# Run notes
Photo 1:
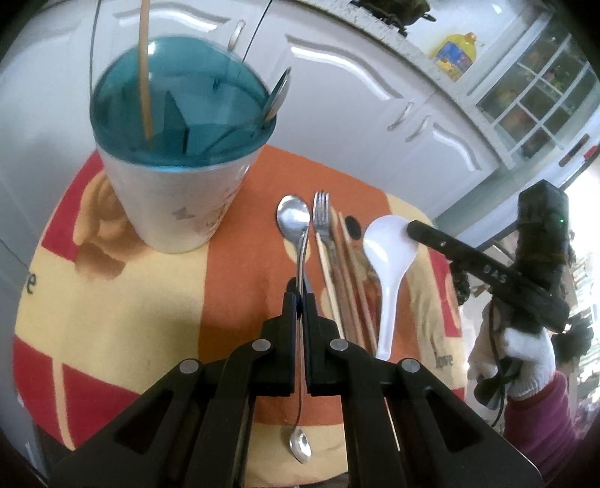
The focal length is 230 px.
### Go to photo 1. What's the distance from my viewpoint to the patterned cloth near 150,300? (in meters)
0.153

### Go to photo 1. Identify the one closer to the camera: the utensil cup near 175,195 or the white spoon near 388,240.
utensil cup

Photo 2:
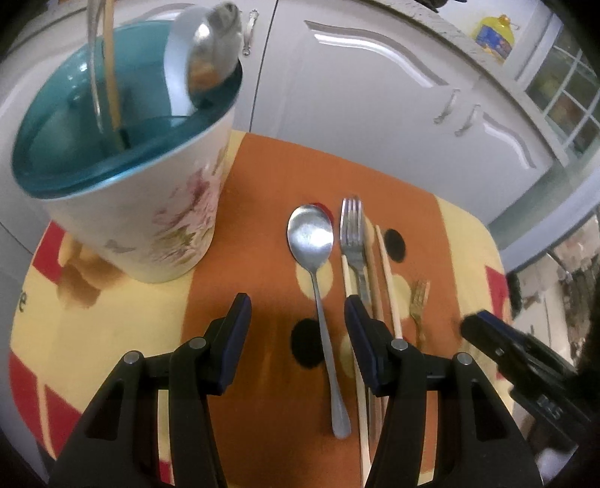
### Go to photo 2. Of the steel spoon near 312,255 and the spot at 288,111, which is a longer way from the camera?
spot at 288,111

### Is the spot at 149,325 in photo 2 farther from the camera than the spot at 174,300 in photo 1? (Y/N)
N

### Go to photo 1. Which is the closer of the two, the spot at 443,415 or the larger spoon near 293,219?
spot at 443,415

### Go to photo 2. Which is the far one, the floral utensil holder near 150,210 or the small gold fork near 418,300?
small gold fork

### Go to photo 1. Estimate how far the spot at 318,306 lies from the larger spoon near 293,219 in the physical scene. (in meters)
0.090

